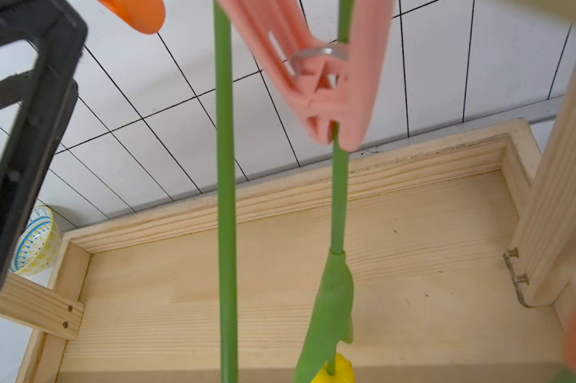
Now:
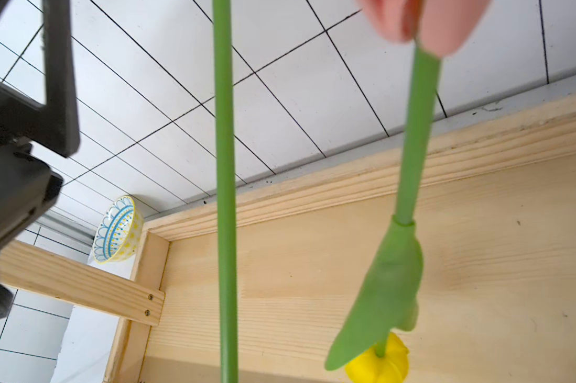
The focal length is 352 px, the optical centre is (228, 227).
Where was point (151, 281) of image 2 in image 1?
[71, 293]
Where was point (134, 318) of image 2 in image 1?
[52, 330]
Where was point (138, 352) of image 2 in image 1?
[52, 367]
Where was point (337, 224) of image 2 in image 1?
[260, 234]
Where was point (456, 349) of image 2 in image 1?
[356, 327]
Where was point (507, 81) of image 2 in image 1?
[384, 132]
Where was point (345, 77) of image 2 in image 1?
[271, 111]
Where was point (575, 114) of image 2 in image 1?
[427, 154]
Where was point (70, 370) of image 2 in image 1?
out of view
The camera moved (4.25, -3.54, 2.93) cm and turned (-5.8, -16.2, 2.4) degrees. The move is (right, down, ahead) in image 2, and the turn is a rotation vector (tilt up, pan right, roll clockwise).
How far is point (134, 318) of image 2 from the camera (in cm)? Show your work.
Match in image 1: (52, 330)
Lens distortion: small, but non-square pixels can throw off triangulation
Depth ≈ 49.1 cm
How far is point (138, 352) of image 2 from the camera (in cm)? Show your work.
Match in image 1: (52, 367)
Lens distortion: small, but non-square pixels can throw off triangulation
Depth ≈ 50.2 cm
